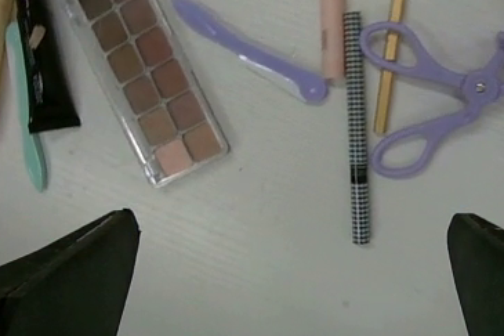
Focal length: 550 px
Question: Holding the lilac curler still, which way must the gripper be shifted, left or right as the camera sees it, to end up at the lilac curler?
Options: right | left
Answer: right

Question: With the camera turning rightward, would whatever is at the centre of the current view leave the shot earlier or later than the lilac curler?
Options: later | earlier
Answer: earlier

